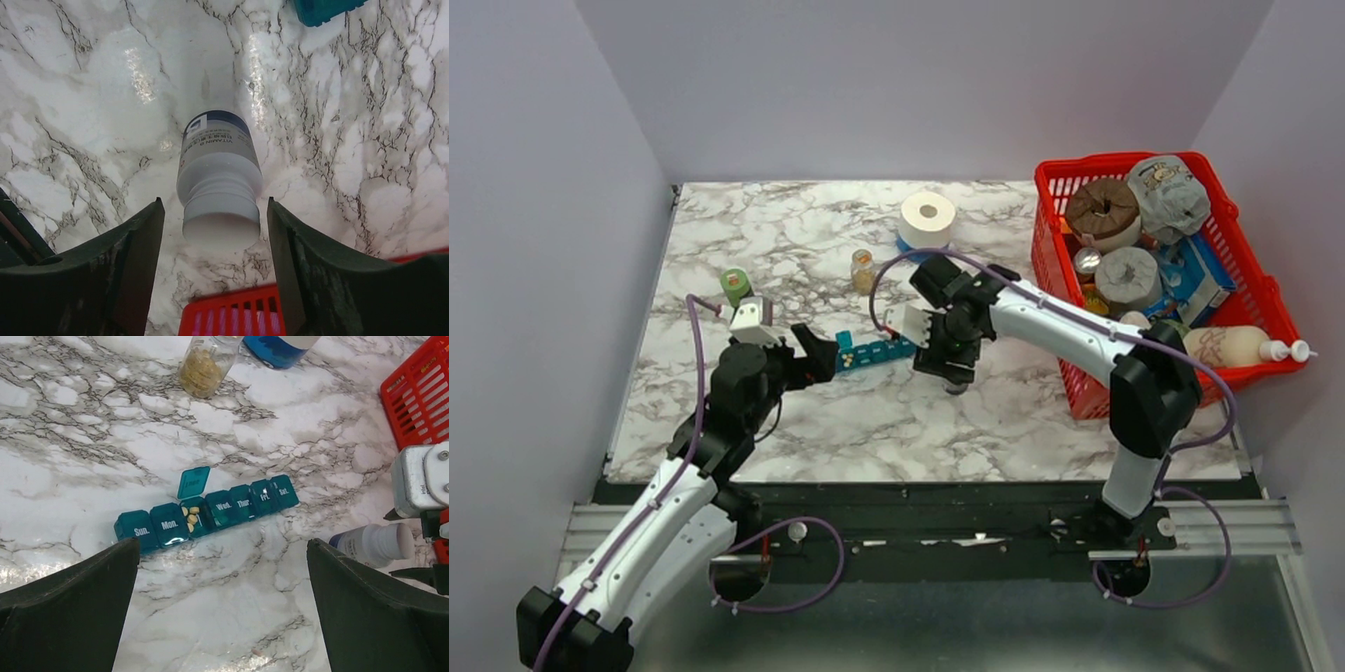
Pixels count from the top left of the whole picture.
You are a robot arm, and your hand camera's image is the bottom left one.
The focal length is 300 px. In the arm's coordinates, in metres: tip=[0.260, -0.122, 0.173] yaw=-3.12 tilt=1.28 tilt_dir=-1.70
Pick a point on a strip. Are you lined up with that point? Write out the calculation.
Strip: at (218, 510)
Where the gripper would land if it went straight down: (153, 582)
Offset right in the image ≈ 0.052 m
Offset up in the image ≈ 0.070 m
Image right, in the arm's axes = (cos(yaw), sin(yaw)) = (cos(-3.12), sin(-3.12)) = (-1.000, -0.022)
Image up, in the arm's axes = (-sin(yaw), cos(yaw)) = (0.022, -1.000)
Move = offset right × image right + offset up × image up = 0.052 × (-1.000, -0.022) + 0.070 × (0.022, -1.000) = (-0.050, -0.071) m
New position = tip + move = (0.260, -0.122) + (-0.050, -0.071) = (0.210, -0.193) m
Length of the move = √((-0.050)² + (-0.071)²) = 0.087 m
Lined up (within 0.02 m)? 0.087 ≥ 0.02, so no
